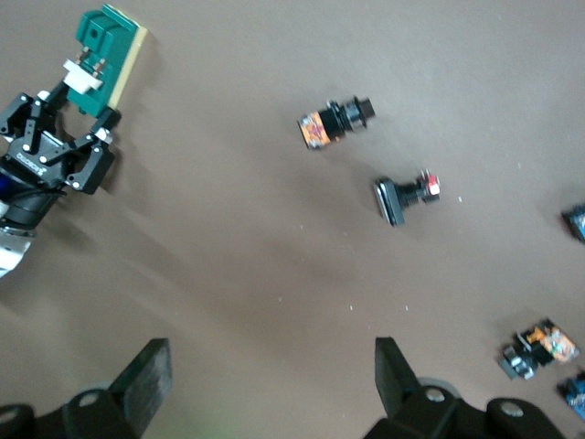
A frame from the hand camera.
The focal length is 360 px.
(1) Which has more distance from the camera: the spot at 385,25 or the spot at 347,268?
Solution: The spot at 347,268.
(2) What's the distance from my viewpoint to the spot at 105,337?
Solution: 55.1 cm.
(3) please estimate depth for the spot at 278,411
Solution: 51.6 cm.
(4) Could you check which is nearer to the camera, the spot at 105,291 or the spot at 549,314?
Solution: The spot at 549,314.
